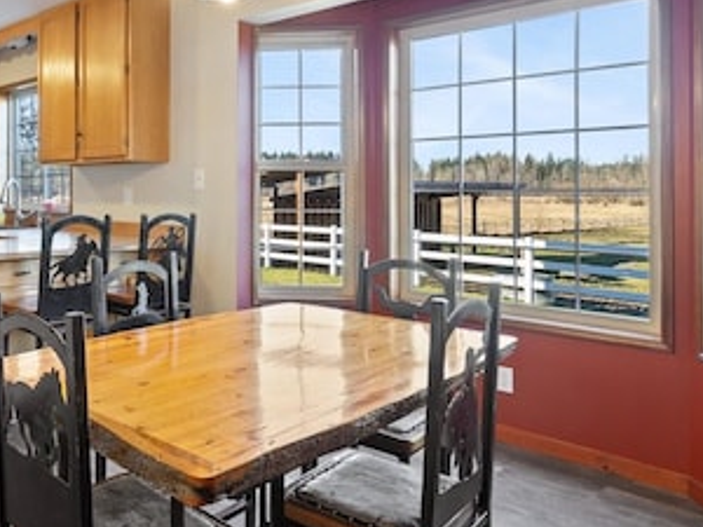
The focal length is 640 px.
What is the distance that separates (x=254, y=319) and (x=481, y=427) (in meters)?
0.89

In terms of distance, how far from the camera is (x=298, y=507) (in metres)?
1.60

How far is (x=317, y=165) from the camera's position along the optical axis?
3.60 m

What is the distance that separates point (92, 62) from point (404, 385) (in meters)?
3.03

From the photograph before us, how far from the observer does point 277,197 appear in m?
3.66

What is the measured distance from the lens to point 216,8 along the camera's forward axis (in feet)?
10.8

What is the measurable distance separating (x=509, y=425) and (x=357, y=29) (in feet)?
7.08

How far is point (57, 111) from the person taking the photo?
3865 millimetres

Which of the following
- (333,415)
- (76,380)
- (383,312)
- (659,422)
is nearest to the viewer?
(76,380)

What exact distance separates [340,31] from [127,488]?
275 centimetres

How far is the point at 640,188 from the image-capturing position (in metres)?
3.06

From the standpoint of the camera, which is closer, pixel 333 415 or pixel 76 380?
pixel 76 380

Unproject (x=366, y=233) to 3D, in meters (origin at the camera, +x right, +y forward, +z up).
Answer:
(0.06, 3.61, 0.18)

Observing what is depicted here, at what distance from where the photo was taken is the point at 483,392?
1613 millimetres

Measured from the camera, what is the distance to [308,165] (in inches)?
142

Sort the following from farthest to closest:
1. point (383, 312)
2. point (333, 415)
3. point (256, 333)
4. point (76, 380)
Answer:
point (383, 312)
point (256, 333)
point (333, 415)
point (76, 380)

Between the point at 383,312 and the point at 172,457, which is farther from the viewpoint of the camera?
the point at 383,312

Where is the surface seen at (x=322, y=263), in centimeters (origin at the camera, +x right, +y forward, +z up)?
(-19, 368, 1)

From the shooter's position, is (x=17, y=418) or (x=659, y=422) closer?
(x=17, y=418)

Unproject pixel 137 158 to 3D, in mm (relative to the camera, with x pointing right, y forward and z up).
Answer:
(-1247, 3515, 611)

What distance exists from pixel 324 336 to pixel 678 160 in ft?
5.68

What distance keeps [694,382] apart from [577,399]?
1.46 feet

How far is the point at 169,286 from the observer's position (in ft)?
7.02
